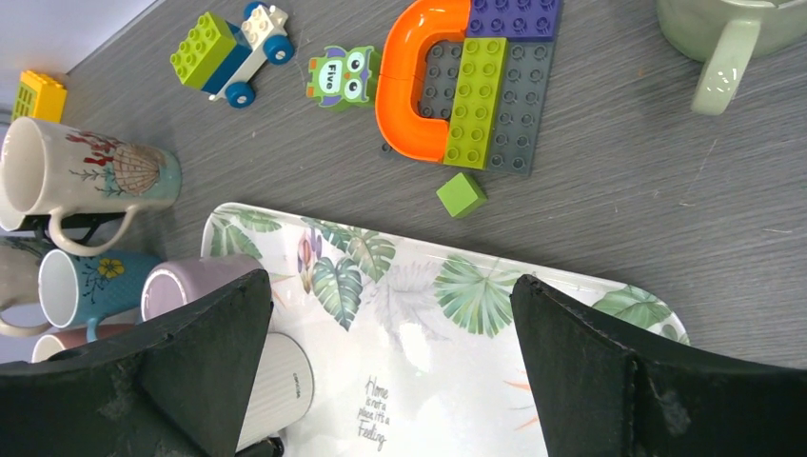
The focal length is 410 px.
Compared with the fingertips, the blue mug sits off to the side by 12.3 inches to the left.
Compared with the fingertips, the owl block sits off to the side by 1.8 inches to the left.
The gap from the gripper tips to the leaf-print tray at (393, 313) is around 8.3 inches.
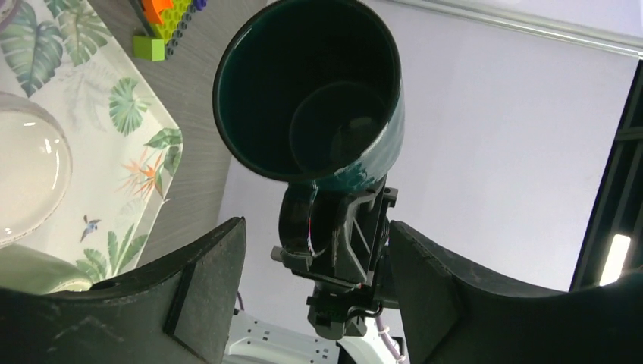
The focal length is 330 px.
Compared with the fingertips, the tray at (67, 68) sits off to the side by 9.0 inches to the left.
